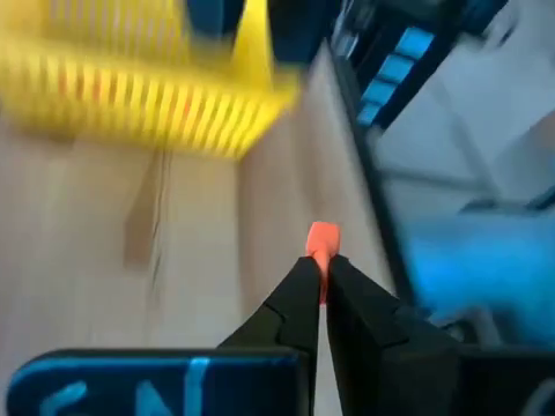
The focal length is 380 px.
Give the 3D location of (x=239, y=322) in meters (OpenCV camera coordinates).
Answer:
(-0.018, 0.054, 0.177)

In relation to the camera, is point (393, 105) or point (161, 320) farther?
point (393, 105)

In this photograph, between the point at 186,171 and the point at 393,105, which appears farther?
the point at 393,105

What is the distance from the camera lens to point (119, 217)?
0.186 m

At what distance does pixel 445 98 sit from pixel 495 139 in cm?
34.8

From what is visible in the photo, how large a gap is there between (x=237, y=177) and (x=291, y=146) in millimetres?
52

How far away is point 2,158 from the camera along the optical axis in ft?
0.595

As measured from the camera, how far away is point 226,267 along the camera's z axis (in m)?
0.191

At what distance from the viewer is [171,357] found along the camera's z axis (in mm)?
35

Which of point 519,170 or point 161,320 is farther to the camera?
point 519,170

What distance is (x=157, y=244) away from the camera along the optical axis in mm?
185

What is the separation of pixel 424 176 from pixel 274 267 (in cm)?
154.3

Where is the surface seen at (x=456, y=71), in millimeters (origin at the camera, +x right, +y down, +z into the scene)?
(1129, -864, 2316)

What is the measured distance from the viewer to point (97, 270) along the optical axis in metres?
0.168

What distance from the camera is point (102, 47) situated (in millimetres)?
248

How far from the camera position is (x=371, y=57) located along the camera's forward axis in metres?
0.491

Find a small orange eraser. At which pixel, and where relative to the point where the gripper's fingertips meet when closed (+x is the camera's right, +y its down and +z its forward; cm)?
(323, 239), offset (-0.2, -1.1, -0.6)

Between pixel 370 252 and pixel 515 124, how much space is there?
2.450 m
